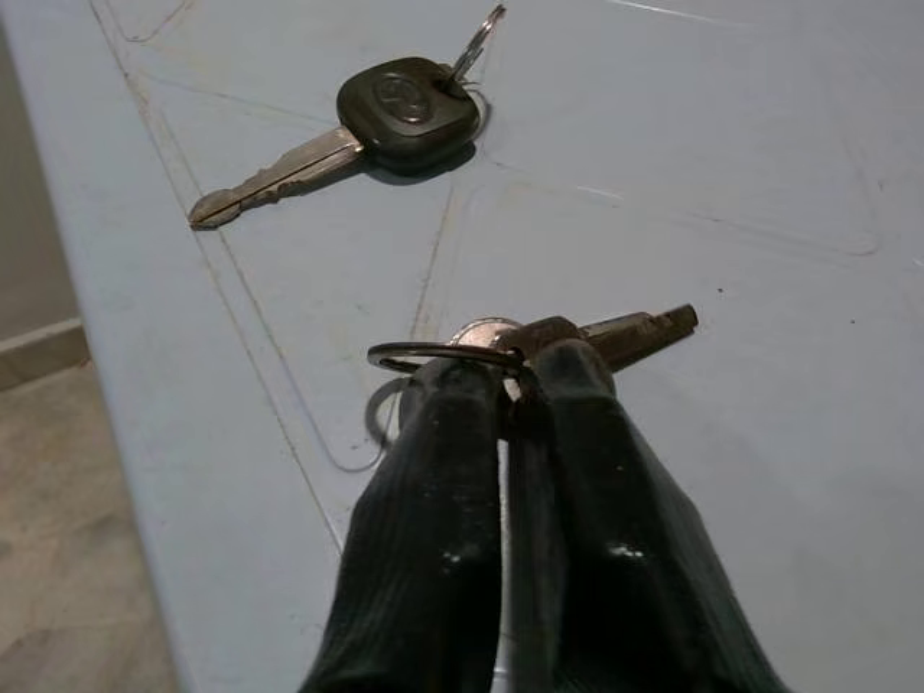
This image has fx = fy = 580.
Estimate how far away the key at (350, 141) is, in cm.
13.8
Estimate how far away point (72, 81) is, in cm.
16.1
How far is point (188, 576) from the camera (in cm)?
8.7
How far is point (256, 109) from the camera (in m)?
0.157
